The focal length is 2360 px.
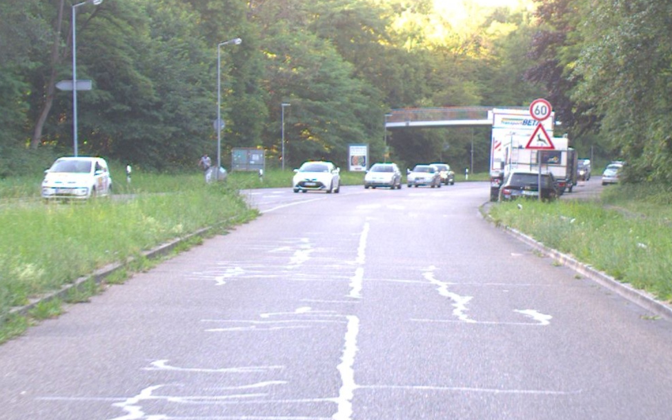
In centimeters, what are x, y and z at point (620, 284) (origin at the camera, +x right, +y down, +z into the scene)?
(348, 91, 2895)

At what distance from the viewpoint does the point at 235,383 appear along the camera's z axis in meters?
15.7

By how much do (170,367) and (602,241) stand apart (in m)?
17.3

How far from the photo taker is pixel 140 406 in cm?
1411

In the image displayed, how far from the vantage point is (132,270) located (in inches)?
1103

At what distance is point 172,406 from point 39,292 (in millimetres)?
8024

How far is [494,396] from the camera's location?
1496 centimetres

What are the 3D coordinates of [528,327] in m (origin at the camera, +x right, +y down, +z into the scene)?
(1.75, 1.05, 21.40)

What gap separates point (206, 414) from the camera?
13.7 metres

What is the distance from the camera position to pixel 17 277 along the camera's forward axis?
21904mm

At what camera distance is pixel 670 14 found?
43.3m

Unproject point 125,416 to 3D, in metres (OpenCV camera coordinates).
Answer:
(-1.21, 1.18, 13.62)

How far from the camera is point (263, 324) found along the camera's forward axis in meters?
21.1

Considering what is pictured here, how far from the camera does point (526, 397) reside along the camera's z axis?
49.5ft
